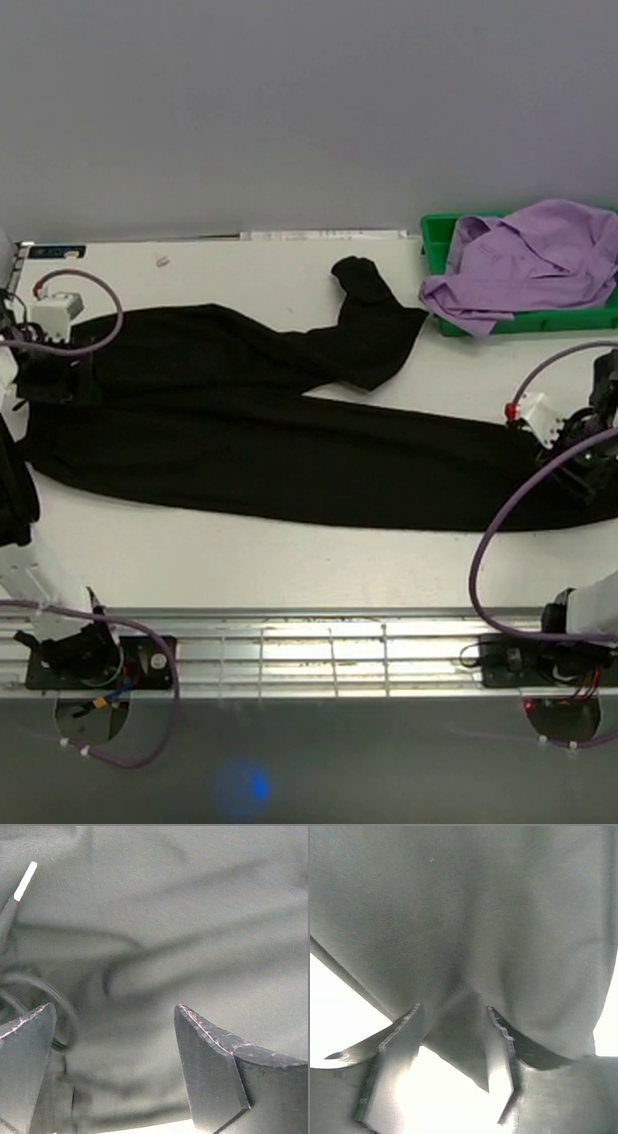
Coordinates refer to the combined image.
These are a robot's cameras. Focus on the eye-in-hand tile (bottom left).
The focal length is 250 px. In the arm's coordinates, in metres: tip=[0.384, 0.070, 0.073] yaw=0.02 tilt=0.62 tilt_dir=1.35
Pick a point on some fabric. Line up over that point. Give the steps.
Fabric: pixel (179, 922)
Spot straight below the gripper: (105, 984)
Error right in the image ≈ 0.058 m
Error up in the image ≈ 0.048 m
Image right, in the arm's axes = (cos(yaw), sin(yaw)) = (cos(0.02), sin(0.02)) = (1.000, 0.020)
Image up, in the arm's axes = (-sin(yaw), cos(yaw)) = (-0.020, 1.000)
Move = error right * image right + error up * image up = 0.058 * (1.000, 0.020) + 0.048 * (-0.020, 1.000) = (0.057, 0.049) m
Target = tip + move = (0.384, 0.070) + (0.057, 0.049) = (0.441, 0.119) m
Length of the move = sqrt(0.057^2 + 0.049^2) = 0.075 m
Lined up to begin with (within 0.02 m)? 0.075 >= 0.02, so no
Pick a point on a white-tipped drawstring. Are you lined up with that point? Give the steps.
White-tipped drawstring: pixel (25, 881)
Spot straight below the gripper: (105, 984)
Error right in the image ≈ -0.051 m
Error up in the image ≈ 0.076 m
Image right, in the arm's axes = (cos(yaw), sin(yaw)) = (cos(0.02), sin(0.02)) = (1.000, 0.020)
Image up, in the arm's axes = (-sin(yaw), cos(yaw)) = (-0.020, 1.000)
Move = error right * image right + error up * image up = -0.051 * (1.000, 0.020) + 0.076 * (-0.020, 1.000) = (-0.053, 0.075) m
Target = tip + move = (0.384, 0.070) + (-0.053, 0.075) = (0.331, 0.145) m
Length of the move = sqrt((-0.053)^2 + 0.075^2) = 0.092 m
Lined up (within 0.02 m)? 0.092 >= 0.02, so no
